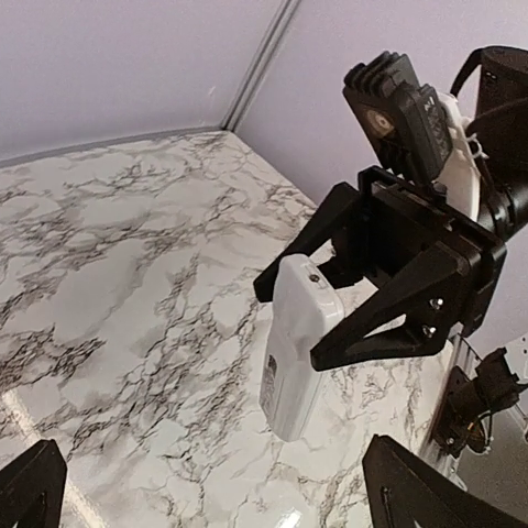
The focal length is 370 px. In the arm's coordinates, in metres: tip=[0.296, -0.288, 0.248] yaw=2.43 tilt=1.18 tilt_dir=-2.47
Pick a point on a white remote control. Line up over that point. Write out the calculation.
White remote control: at (307, 307)
Spot straight below the gripper: (96, 511)
Gap right in the picture ~ 0.048 m
Gap up in the picture ~ 0.072 m
Picture right, in the arm's axes = (cos(yaw), sin(yaw)) = (cos(2.43), sin(2.43)) = (-0.757, 0.653)
Picture up, in the arm's axes = (-sin(yaw), cos(yaw)) = (-0.653, -0.757)
Move = gap right * picture right + gap up * picture up = 0.048 * (-0.757, 0.653) + 0.072 * (-0.653, -0.757) = (-0.083, -0.023) m
Goal = tip + move = (0.296, -0.288) + (-0.083, -0.023) = (0.213, -0.311) m
Distance to move = sqrt((-0.083)**2 + (-0.023)**2) = 0.086 m
Lined up before the move (within 0.02 m)? 0.086 >= 0.02, so no
